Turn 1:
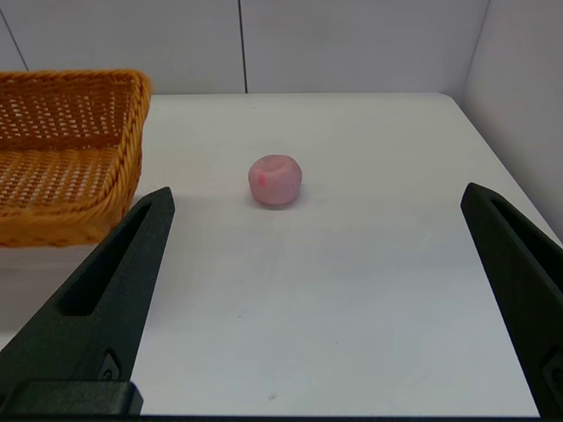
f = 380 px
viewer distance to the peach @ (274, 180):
401 mm
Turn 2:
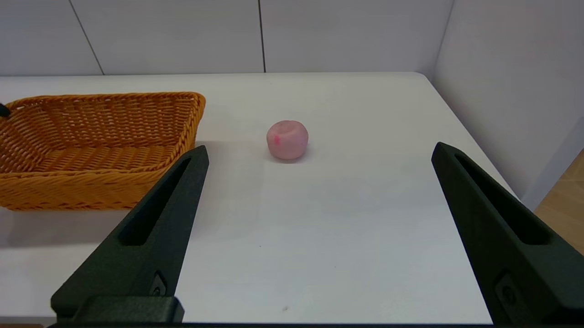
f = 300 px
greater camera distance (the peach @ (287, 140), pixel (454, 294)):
The peach @ (287, 140)
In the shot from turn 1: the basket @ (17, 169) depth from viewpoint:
411 mm
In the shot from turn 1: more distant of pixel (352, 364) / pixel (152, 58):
Pixel (152, 58)
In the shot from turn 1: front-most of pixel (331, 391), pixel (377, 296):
Pixel (331, 391)
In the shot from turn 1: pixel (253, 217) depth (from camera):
421 mm
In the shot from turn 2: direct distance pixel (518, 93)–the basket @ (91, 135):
634 mm
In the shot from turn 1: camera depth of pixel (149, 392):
271 mm
